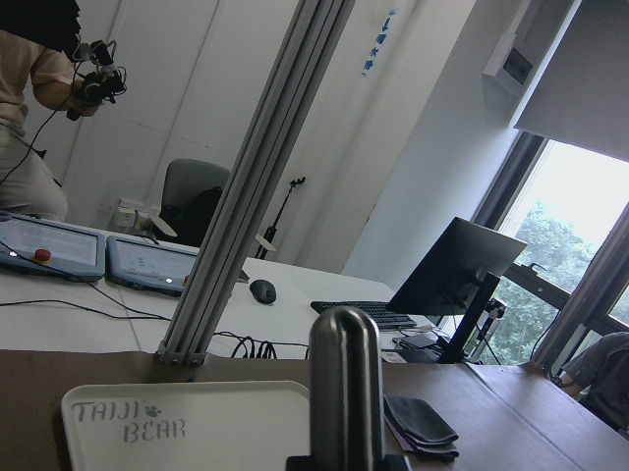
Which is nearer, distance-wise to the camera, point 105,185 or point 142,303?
point 142,303

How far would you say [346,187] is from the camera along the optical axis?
275.7cm

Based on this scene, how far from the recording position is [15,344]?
0.74 meters

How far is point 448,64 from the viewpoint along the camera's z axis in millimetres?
2389

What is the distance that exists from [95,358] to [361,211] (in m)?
2.12

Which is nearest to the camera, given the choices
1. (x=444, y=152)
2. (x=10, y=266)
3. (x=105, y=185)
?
(x=10, y=266)

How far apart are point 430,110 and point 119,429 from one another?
230.5 cm

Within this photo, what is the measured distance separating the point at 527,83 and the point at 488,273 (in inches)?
75.85

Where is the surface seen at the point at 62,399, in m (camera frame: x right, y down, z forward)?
(-0.289, 0.186, 0.522)

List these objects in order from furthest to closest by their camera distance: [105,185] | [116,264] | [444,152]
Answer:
1. [444,152]
2. [105,185]
3. [116,264]

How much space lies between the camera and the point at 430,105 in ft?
8.05

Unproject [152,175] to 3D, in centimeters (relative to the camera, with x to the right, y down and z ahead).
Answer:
(-91.3, -35.6, 257.6)

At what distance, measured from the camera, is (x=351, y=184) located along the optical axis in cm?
272.8

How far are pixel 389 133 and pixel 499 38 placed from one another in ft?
2.58

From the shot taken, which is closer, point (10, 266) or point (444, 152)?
point (10, 266)

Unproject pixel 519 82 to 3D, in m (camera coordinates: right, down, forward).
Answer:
(1.204, -0.917, 2.689)

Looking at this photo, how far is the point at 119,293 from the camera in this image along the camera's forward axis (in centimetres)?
101.4

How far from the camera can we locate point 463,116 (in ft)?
8.62

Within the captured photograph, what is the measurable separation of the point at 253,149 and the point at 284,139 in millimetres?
46

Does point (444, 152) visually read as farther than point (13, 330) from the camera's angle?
Yes

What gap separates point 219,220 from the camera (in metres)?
0.62

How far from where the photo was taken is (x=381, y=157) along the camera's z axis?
101.90 inches

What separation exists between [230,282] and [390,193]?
2.03 meters
